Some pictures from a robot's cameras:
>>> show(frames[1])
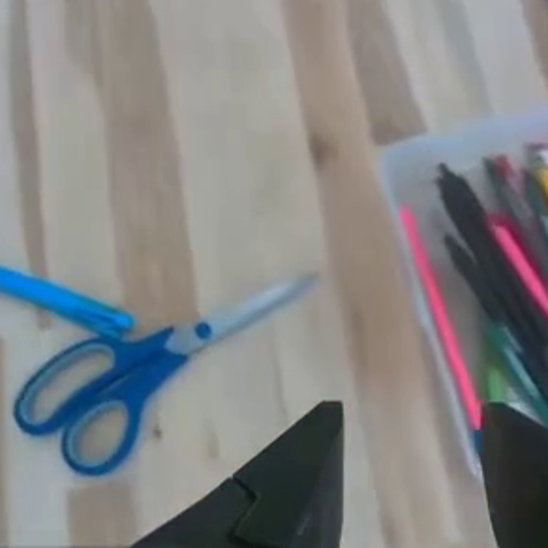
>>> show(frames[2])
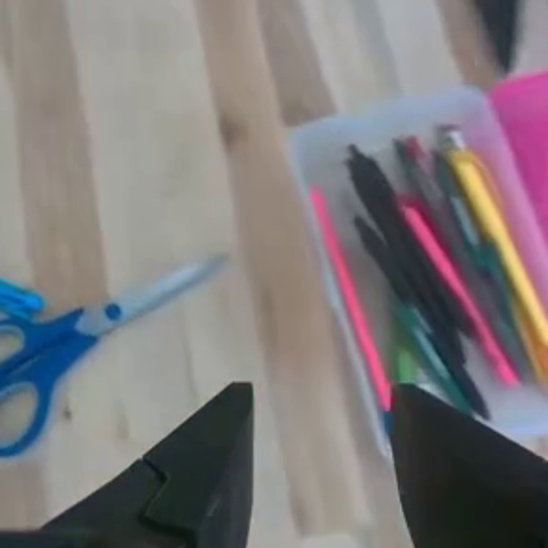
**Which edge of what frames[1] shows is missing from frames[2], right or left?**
left

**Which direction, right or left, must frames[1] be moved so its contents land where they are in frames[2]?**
left

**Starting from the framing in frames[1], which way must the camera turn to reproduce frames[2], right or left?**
right

